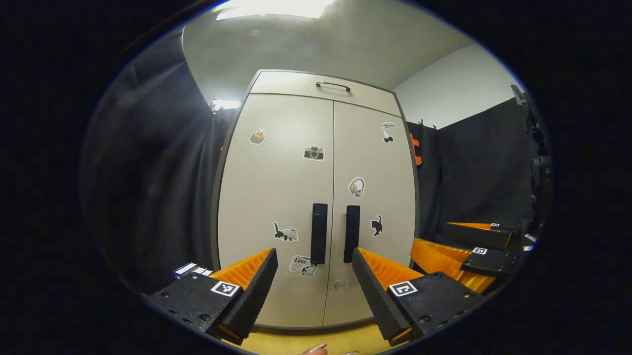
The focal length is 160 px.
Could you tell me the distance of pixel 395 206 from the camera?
0.354 m

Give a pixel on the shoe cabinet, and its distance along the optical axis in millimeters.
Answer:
[316, 197], 333 millimeters

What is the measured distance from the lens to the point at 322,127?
37.8cm

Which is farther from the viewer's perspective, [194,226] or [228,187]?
[194,226]

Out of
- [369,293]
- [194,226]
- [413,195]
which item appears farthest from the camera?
[194,226]

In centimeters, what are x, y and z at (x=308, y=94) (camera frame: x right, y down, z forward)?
(-2.0, -28.0, 40.1)

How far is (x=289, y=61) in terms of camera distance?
1.349 m

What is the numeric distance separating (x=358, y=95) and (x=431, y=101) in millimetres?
1379

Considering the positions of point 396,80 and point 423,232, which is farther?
point 396,80

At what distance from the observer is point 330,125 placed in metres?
0.383

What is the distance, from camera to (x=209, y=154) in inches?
34.18

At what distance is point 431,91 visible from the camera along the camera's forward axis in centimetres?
107.4

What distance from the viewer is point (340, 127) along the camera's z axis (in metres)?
0.386

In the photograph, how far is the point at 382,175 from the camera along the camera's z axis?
369mm

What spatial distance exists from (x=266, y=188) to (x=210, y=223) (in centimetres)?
74.4

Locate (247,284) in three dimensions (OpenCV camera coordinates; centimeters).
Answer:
(-4.6, 8.0, 7.6)

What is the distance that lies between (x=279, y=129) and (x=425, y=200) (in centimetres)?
101.5

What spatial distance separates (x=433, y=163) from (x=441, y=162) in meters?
0.103
